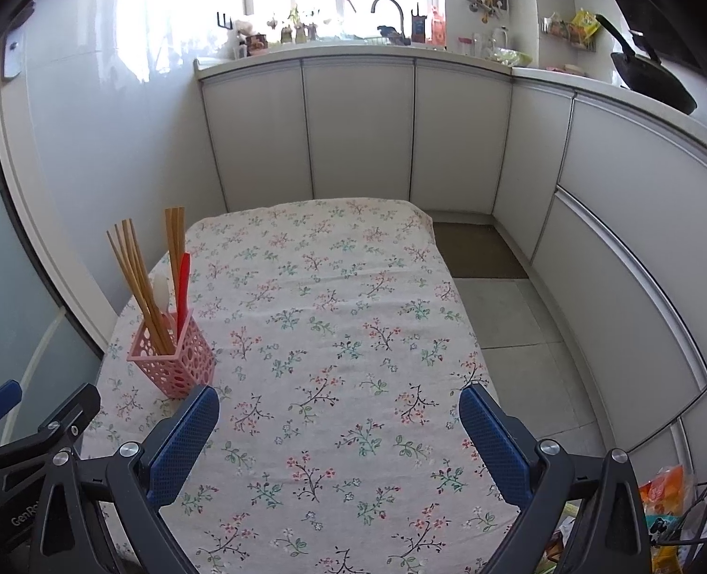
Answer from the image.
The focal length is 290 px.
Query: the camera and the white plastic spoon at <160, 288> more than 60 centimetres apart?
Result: no
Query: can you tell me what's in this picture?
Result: a robot gripper's two blue-padded fingers reach over a table with a flowery cloth and a pink basket of utensils, in a kitchen with pale cabinets.
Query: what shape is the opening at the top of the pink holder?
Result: roughly square
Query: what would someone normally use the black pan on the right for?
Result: it's used for frying or cooking food on a stove.
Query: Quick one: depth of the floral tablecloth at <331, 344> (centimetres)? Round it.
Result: 39 centimetres
